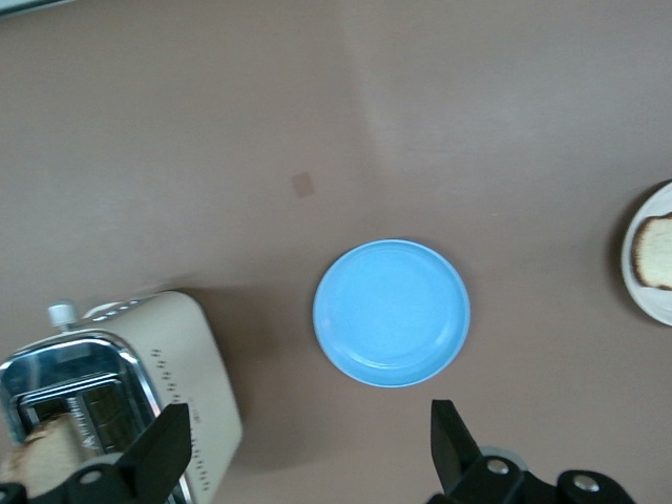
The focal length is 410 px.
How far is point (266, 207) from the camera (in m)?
0.53
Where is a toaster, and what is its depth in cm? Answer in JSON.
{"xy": [139, 356], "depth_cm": 38.9}
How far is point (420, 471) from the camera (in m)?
0.58
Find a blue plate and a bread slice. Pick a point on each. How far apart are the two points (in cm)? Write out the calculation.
Blue plate: at (391, 309), depth ≈ 53.8 cm
Bread slice: at (652, 244), depth ≈ 49.9 cm
Offset in the image plane ≈ 33.1 cm
Depth offset = 53.8 - 49.9 = 3.9 cm
Total distance = √(offset in the image plane² + depth offset²) = √(33.1² + 3.9²) = 33.3 cm
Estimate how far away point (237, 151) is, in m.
0.52
